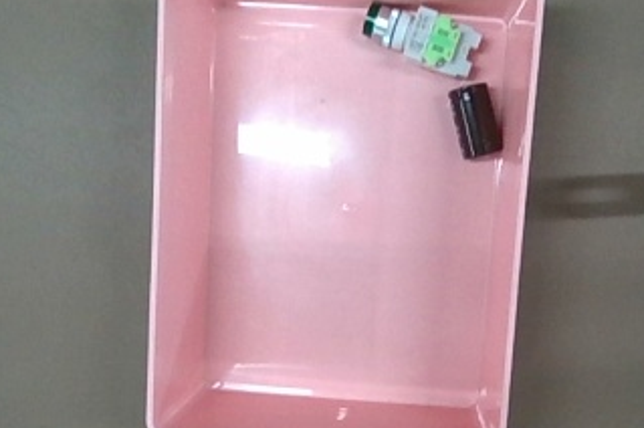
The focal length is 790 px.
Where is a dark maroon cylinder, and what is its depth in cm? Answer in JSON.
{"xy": [475, 124], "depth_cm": 56.9}
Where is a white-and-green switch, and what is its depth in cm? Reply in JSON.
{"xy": [420, 35], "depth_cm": 56.8}
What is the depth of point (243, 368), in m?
0.62
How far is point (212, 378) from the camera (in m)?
0.62
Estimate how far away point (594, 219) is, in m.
0.60
